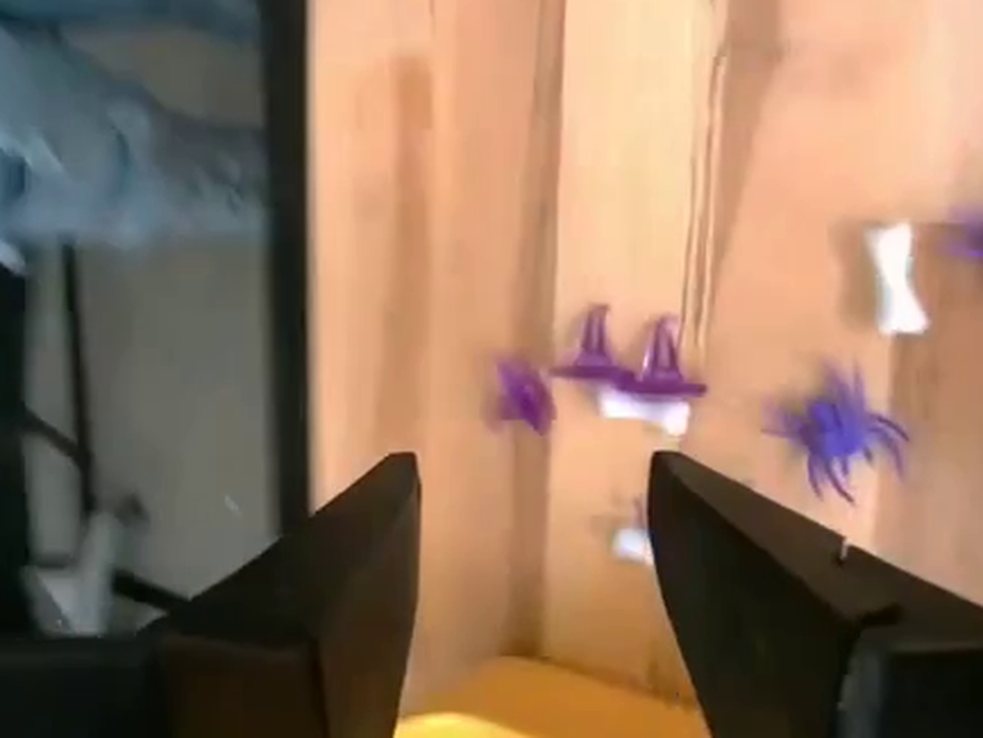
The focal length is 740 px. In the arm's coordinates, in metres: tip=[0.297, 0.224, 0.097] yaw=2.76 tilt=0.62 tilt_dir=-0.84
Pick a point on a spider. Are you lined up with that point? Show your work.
Spider: pixel (836, 425)
Where the gripper would land, going straight down: (722, 395)
Gap right in the image: about 0.027 m
Gap up in the image: about -0.005 m
Image right, in the arm's axes = (cos(yaw), sin(yaw)) = (cos(2.76), sin(2.76)) = (-0.928, 0.372)
Image up, in the arm's axes = (-sin(yaw), cos(yaw)) = (-0.372, -0.928)
Move = gap right * image right + gap up * image up = 0.027 * (-0.928, 0.372) + (-0.005) * (-0.372, -0.928) = (-0.023, 0.015) m
New position = tip + move = (0.297, 0.224) + (-0.023, 0.015) = (0.274, 0.239) m
Distance to move = sqrt((-0.023)^2 + 0.015^2) = 0.027 m
Lined up (within 0.02 m)? 0.027 >= 0.02, so no
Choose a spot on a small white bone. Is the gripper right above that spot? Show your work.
Small white bone: pixel (902, 319)
Where the gripper would land, going straight down: (722, 395)
Gap right in the image: about 0.040 m
Gap up in the image: about 0.021 m
Image right, in the arm's axes = (cos(yaw), sin(yaw)) = (cos(2.76), sin(2.76)) = (-0.928, 0.372)
Image up, in the arm's axes = (-sin(yaw), cos(yaw)) = (-0.372, -0.928)
Move = gap right * image right + gap up * image up = 0.040 * (-0.928, 0.372) + 0.021 * (-0.372, -0.928) = (-0.045, -0.005) m
New position = tip + move = (0.297, 0.224) + (-0.045, -0.005) = (0.252, 0.219) m
Distance to move = sqrt((-0.045)^2 + (-0.005)^2) = 0.045 m
Lined up (within 0.02 m)? 0.045 >= 0.02, so no
